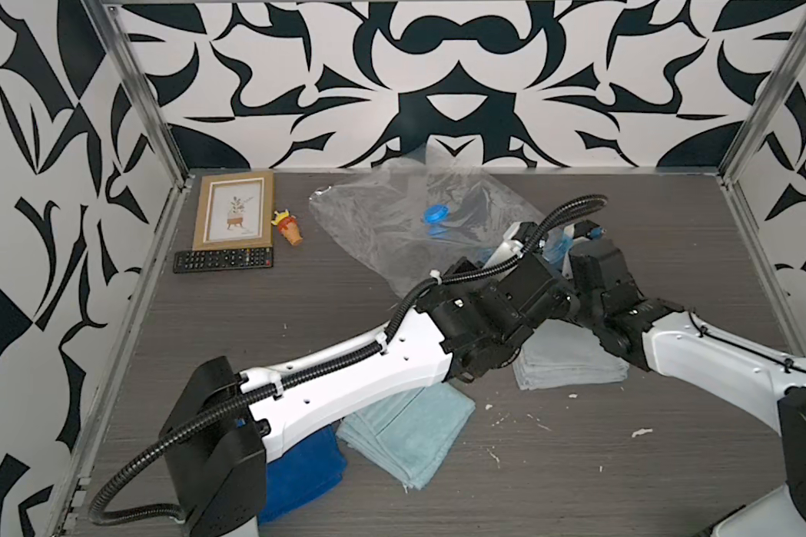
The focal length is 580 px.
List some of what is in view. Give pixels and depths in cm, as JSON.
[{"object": "wooden picture frame", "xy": [235, 210], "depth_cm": 114.5}, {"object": "black tv remote control", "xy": [183, 261], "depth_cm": 105.1}, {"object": "ice cream cone toy", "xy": [283, 220], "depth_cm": 110.3}]
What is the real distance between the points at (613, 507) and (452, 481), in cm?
23.1
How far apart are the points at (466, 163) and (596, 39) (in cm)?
35.9
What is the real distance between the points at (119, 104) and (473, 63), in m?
0.642
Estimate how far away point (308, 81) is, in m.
1.098
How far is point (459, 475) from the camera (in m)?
0.845
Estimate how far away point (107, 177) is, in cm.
101.6
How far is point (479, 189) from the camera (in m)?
1.019
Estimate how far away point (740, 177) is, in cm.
125.3
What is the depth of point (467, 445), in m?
0.877
